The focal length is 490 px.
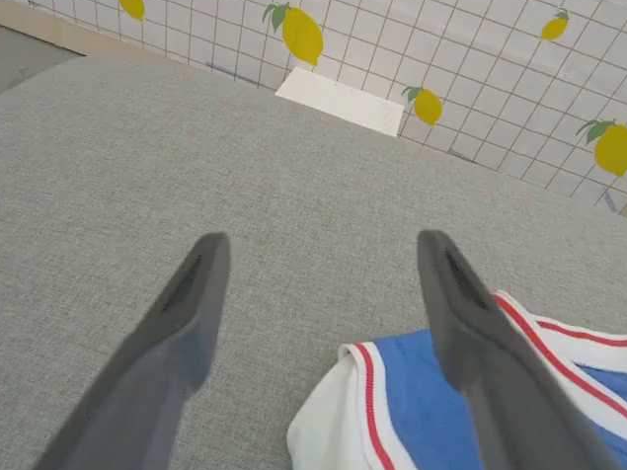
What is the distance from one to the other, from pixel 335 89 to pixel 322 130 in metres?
0.519

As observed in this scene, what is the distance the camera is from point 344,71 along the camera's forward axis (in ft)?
2.845

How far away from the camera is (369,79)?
866 mm

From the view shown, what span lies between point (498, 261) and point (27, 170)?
0.294m

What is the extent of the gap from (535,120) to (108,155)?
762 mm

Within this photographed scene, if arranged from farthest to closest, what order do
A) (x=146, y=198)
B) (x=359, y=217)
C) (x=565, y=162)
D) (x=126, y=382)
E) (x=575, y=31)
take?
(x=565, y=162)
(x=575, y=31)
(x=359, y=217)
(x=146, y=198)
(x=126, y=382)

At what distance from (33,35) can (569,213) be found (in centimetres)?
109.0

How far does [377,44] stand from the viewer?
820 millimetres

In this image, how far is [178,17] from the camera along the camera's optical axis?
0.878m

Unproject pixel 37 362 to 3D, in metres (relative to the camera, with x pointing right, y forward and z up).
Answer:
(-0.116, 0.201, -0.054)

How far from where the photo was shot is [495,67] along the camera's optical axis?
0.795 m

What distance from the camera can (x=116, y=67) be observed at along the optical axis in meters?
0.398

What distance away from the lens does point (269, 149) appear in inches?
13.38

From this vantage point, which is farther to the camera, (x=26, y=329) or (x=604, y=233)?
(x=604, y=233)

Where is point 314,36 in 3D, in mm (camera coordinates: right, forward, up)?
(2, 839, 356)

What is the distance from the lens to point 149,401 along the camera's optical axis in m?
0.072

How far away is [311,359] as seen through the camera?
231 millimetres

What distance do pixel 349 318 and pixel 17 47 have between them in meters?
1.072

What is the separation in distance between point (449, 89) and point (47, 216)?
0.742 metres

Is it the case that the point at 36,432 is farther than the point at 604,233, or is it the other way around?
the point at 604,233

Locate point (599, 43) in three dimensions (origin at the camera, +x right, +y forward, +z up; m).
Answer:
(0.445, 0.732, 0.298)

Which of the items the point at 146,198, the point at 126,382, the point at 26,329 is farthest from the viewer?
the point at 146,198

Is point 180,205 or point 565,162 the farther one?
point 565,162
